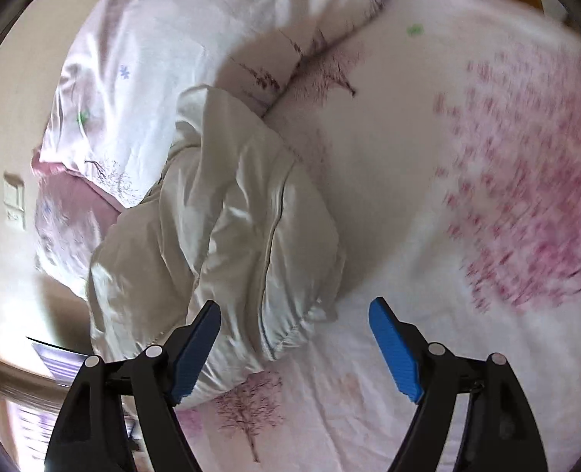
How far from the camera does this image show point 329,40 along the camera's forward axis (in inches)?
8.71

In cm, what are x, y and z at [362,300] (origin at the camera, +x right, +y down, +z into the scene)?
(4.2, 3.8, 13.2)

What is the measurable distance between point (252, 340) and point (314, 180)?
4.97 inches

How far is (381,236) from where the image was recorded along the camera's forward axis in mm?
135

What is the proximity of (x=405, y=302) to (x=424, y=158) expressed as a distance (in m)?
0.087

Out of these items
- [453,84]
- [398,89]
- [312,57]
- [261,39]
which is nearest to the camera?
[453,84]

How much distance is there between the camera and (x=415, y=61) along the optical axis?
0.457 feet

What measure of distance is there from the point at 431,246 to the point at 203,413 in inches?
11.47

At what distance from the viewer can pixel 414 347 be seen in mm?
70

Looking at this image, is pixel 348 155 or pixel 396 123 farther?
pixel 348 155

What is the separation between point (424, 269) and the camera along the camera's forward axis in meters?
0.111

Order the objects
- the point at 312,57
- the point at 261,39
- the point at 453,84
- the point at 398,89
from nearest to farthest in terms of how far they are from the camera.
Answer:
the point at 453,84
the point at 398,89
the point at 261,39
the point at 312,57

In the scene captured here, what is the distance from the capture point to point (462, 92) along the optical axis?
0.357 feet

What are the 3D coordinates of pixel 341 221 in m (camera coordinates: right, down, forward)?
(0.035, -0.010, 0.158)

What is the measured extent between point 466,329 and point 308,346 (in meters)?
0.101

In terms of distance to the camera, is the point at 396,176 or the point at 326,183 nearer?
the point at 396,176

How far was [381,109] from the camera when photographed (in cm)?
15.5

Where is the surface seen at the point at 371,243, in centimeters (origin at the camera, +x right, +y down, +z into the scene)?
(4.9, 0.5, 13.8)

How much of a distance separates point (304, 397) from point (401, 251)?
0.117 m

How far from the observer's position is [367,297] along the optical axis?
5.11 inches

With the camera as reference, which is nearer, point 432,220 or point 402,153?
point 432,220

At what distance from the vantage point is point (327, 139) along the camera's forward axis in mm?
187

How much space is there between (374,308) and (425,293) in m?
0.031
